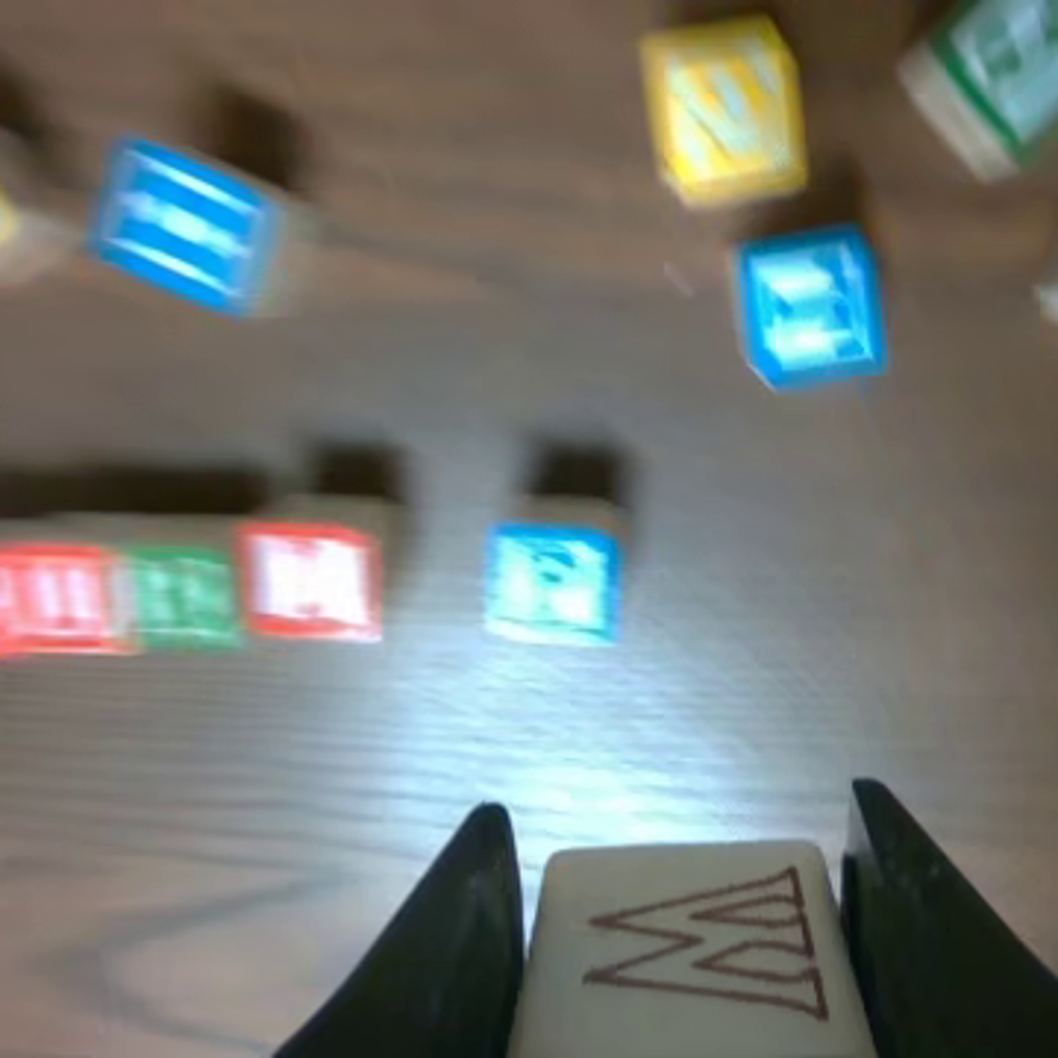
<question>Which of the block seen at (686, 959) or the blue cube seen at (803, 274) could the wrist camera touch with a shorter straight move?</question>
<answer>the block</answer>
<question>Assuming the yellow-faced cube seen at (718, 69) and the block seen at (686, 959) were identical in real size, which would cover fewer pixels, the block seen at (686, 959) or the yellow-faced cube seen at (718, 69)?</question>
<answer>the yellow-faced cube</answer>
